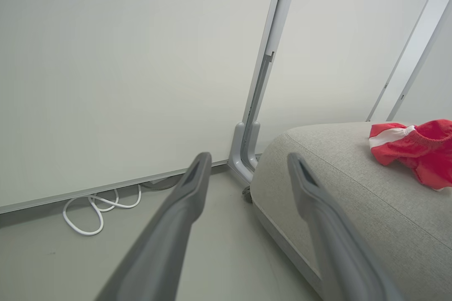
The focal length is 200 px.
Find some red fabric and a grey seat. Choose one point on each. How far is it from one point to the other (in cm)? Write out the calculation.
Red fabric: at (432, 153), depth ≈ 34.8 cm
Grey seat: at (443, 236), depth ≈ 29.0 cm
Difference across the image ≈ 12.5 cm
Depth difference = 34.8 - 29.0 = 5.8 cm
Total distance = √(difference across the image² + depth difference²) = √(12.5² + 5.8²) = 13.8 cm
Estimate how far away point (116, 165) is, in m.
0.544
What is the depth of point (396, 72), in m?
1.265
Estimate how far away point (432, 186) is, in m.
0.361
